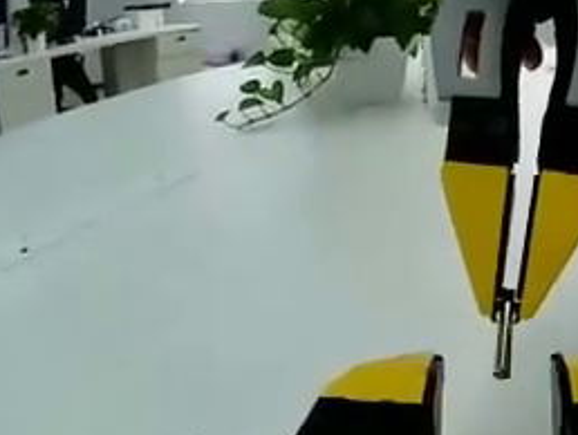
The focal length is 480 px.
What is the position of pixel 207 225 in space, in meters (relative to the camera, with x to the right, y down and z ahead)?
(-0.087, 0.010, 0.492)

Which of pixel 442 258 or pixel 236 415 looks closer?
pixel 236 415

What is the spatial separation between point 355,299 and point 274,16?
2.008 ft

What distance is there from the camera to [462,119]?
0.448ft

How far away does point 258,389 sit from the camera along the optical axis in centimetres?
28.8

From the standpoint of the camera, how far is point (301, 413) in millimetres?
265

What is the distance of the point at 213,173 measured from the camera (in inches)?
24.13

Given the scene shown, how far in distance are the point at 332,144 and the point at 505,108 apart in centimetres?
55.4

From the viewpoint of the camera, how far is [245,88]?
0.783m

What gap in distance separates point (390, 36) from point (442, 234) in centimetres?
46.9

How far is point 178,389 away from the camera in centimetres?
29.4

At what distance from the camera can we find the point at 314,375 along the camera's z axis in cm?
29.2

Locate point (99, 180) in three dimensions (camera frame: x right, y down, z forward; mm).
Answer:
(-274, -39, 633)

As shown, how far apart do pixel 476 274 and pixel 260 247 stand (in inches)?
12.59

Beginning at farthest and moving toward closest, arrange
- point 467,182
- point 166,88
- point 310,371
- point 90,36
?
point 90,36 > point 166,88 > point 310,371 > point 467,182

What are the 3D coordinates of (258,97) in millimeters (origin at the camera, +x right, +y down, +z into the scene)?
(-55, -186, 751)

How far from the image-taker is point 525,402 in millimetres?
237

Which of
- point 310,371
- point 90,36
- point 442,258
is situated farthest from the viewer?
point 90,36

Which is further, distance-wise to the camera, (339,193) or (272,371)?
(339,193)

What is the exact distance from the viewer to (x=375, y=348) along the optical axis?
30.6cm

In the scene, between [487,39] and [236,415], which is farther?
[236,415]

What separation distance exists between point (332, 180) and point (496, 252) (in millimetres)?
436

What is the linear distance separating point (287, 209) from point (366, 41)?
0.400 metres
